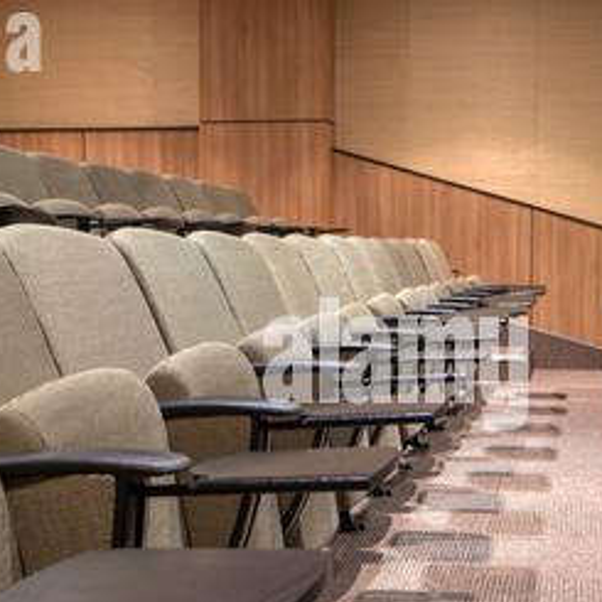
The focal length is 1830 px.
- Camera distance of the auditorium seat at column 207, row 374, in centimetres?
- 393.7 cm, roughly.
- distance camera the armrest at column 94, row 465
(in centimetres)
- Close to 287.4 cm.
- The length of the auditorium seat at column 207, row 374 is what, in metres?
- I'd put the auditorium seat at column 207, row 374 at 0.929 m.
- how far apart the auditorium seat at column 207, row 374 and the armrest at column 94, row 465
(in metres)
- It's about 1.077 m.
